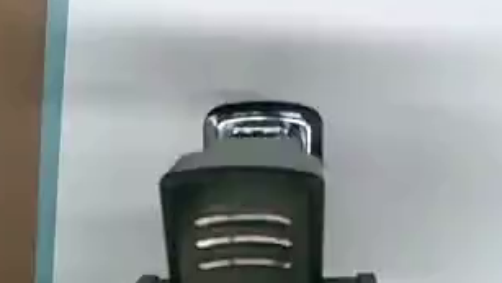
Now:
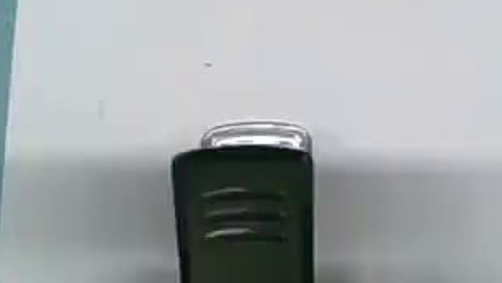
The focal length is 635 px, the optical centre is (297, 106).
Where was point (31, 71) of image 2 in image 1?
out of view
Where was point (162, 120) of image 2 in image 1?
out of view
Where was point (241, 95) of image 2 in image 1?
out of view
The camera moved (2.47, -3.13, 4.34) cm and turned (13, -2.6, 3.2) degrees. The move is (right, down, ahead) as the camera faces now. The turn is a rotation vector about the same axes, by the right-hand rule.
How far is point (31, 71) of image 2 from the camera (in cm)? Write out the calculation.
Match in image 1: out of view, so can't triangulate
Estimated depth ≈ 22.6 cm
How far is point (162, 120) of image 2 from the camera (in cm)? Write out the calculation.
Match in image 1: out of view, so can't triangulate
Estimated depth ≈ 22.7 cm
